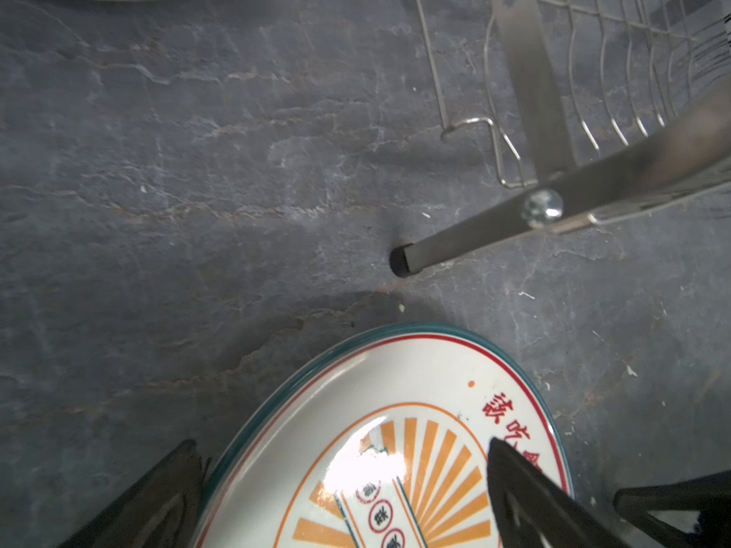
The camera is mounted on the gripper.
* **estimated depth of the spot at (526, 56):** 9.8 cm
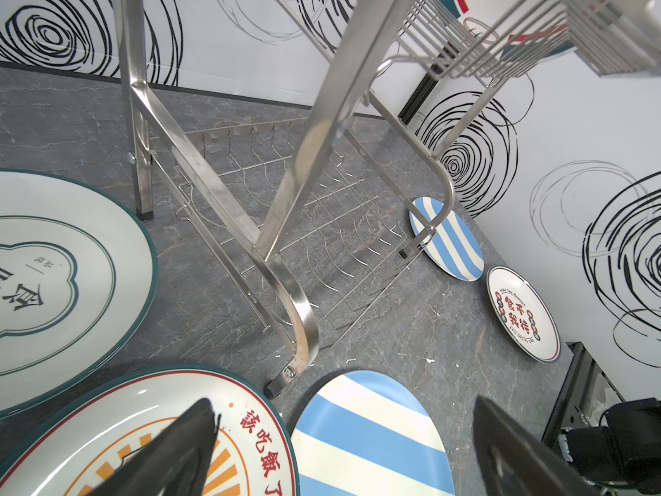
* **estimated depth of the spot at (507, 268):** 59.8 cm
